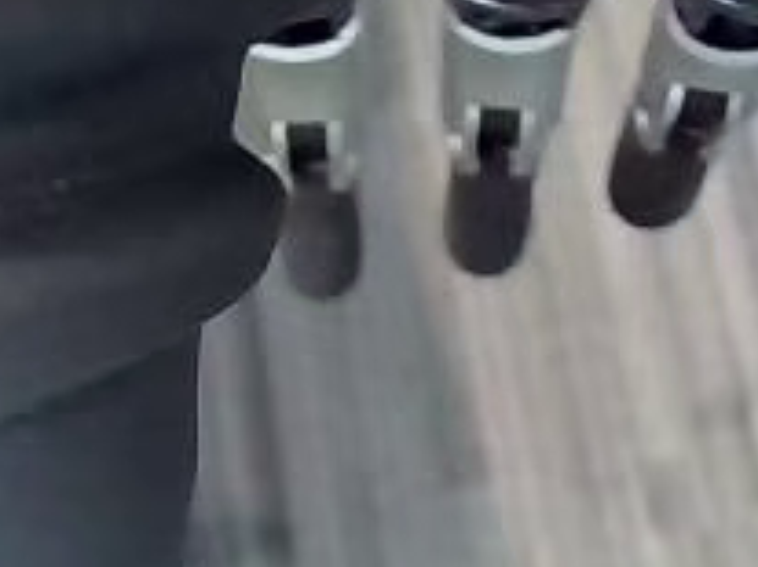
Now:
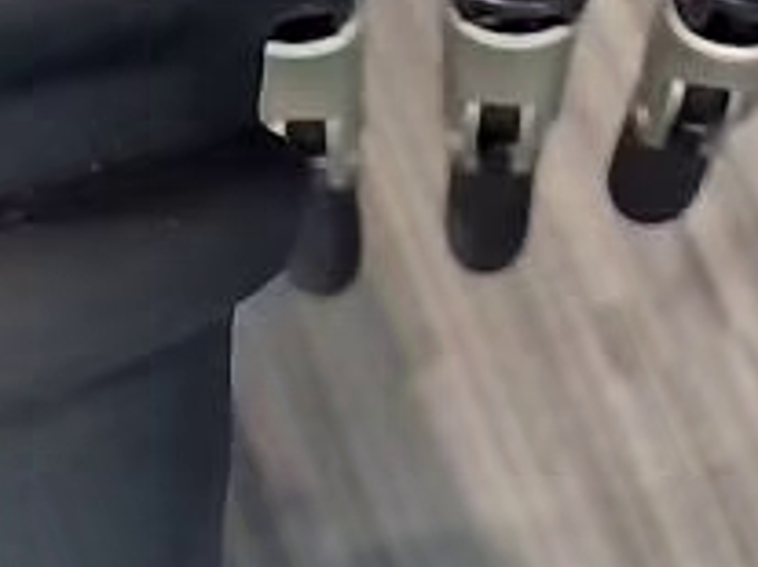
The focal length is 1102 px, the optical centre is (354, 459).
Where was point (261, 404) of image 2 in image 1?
[306, 484]
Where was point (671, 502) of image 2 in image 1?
out of view
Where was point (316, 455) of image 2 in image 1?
[349, 544]
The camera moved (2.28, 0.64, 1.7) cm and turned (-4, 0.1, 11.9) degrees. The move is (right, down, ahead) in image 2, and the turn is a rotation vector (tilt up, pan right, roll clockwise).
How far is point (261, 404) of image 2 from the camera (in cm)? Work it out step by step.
Match in image 1: (306, 484)
Lens distortion: small
Without the rotation = (306, 484) rotated by (4, -0.1, -11.9) degrees = (302, 417)
Parallax in x = 302 - 261 = 41 px
Pixels from centre = 302 - 354 = -52 px
Depth = (focal length * move right - pixels from centre * move ahead) / parallax = (1102 * 2.28 - (-52) * 1.7) / 41 = (2512.56 - (-88.4)) / 41 = 2600.96 / 41 = 63.4 cm
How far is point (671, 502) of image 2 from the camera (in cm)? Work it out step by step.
Match in image 1: out of view, so can't triangulate
Depth by eye: about 55.9 cm
